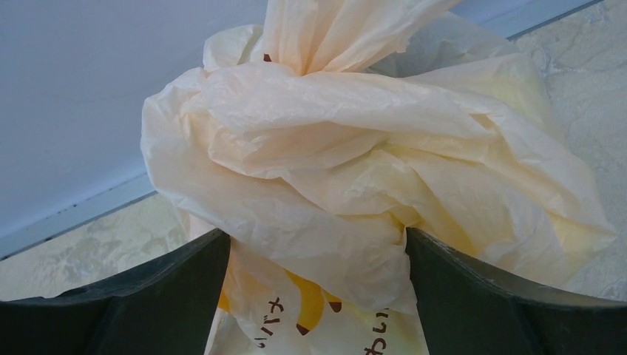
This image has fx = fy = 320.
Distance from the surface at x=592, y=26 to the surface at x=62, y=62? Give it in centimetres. about 34.5 centimetres
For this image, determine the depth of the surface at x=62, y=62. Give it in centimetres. about 18.2 centimetres
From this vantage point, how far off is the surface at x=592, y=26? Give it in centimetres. about 22.3 centimetres
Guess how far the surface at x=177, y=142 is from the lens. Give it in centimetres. about 12.7 centimetres
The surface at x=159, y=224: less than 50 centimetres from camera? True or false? true
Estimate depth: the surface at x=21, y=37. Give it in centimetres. about 16.4 centimetres
